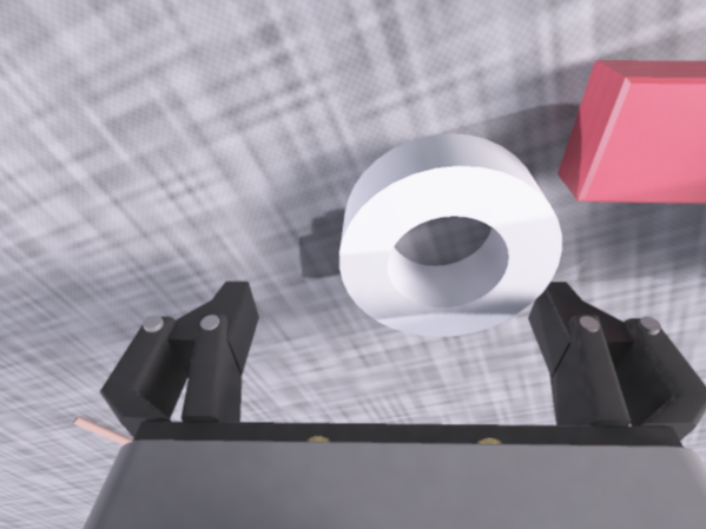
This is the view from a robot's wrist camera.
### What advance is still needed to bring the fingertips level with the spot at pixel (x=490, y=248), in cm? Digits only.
0.9

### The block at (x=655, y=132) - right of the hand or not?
Yes.

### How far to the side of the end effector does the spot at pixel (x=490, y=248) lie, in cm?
right 2.9

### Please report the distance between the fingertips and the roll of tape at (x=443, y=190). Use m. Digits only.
0.043

